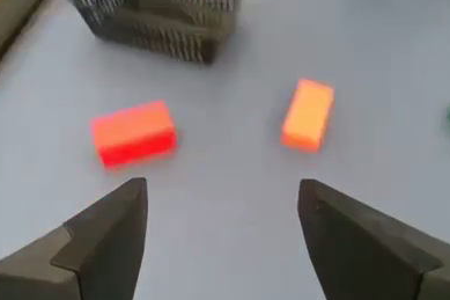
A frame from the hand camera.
[INFO] width of the red block near x=134, y=134 in scene: 0.04 m
[INFO] true length of the red block near x=134, y=134: 0.06 m
[INFO] the red block near x=134, y=134 camera range: 0.29 m
